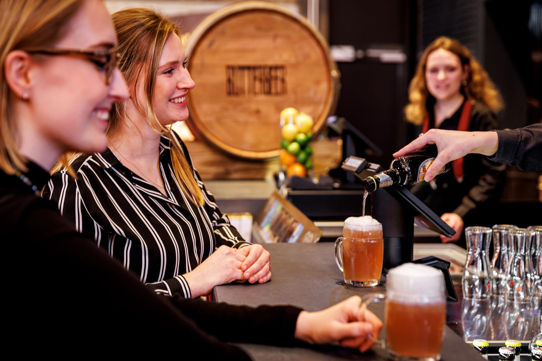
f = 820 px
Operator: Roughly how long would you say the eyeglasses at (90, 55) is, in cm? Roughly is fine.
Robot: 14 cm.
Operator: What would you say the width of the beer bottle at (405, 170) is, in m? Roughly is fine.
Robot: Around 0.06 m across.
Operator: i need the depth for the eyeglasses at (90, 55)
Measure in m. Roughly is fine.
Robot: Looks like 1.21 m.
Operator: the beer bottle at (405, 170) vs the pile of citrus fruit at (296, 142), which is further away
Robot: My answer is the pile of citrus fruit.
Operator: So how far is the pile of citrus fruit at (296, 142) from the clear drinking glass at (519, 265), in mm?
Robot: The distance is about 1332 mm.
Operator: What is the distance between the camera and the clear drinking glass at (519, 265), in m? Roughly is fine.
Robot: Roughly 1.66 m from the viewpoint.
